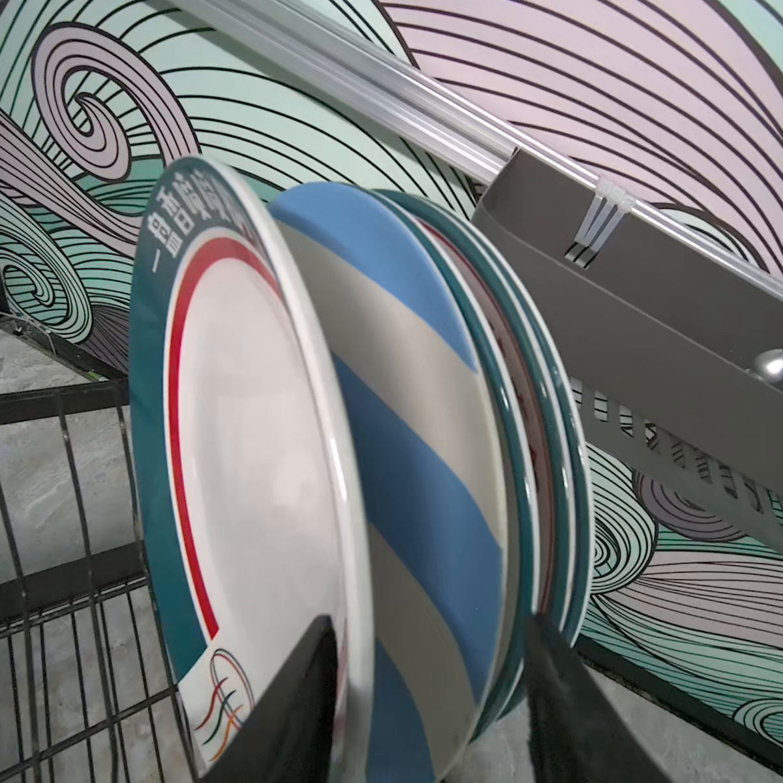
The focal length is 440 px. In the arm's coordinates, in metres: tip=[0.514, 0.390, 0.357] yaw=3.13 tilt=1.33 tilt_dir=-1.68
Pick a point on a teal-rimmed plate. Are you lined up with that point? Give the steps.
Teal-rimmed plate: at (245, 440)
Spot straight below the gripper: (375, 688)
Error right in the picture ≈ -0.054 m
Error up in the picture ≈ 0.074 m
Picture right, in the arm's axes = (cos(yaw), sin(yaw)) = (cos(3.13), sin(3.13)) = (-1.000, 0.012)
Picture up, in the arm's axes = (-sin(yaw), cos(yaw)) = (-0.012, -1.000)
Move = error right × picture right + error up × picture up = -0.054 × (-1.000, 0.012) + 0.074 × (-0.012, -1.000) = (0.053, -0.075) m
Goal = tip + move = (0.514, 0.390) + (0.053, -0.075) = (0.567, 0.315) m
Distance to move = √(0.053² + (-0.075)²) = 0.092 m
Lined up (within 0.02 m)? 0.092 ≥ 0.02, so no
